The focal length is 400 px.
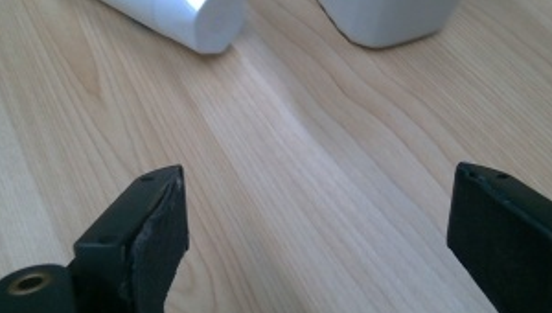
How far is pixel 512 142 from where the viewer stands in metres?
0.20

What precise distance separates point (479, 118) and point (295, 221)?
0.11m

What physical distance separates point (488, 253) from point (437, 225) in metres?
0.10

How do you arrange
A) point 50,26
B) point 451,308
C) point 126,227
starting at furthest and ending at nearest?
point 50,26
point 451,308
point 126,227

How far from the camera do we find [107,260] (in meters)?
0.06

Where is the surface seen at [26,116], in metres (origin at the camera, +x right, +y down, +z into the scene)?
(-0.114, -0.018, 0.186)

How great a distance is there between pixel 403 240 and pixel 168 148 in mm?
111

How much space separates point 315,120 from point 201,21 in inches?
2.75

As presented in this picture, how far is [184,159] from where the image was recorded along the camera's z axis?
7.11 inches

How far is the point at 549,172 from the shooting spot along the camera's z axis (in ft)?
0.62

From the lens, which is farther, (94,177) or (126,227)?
(94,177)

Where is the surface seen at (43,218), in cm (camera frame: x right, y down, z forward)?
(-9.4, 2.5, 16.4)

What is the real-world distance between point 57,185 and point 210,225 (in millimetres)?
67

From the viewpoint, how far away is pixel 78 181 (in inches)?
6.78

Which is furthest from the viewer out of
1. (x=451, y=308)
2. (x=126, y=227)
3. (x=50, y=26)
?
(x=50, y=26)

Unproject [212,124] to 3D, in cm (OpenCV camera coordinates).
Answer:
(-3.0, -1.5, 19.0)

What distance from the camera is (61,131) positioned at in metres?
0.18

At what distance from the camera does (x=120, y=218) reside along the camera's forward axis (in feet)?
0.24

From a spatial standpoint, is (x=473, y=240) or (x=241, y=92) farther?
(x=241, y=92)

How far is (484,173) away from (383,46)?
15.0cm

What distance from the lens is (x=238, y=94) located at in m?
0.20

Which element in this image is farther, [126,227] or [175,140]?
[175,140]

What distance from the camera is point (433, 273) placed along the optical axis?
0.16m
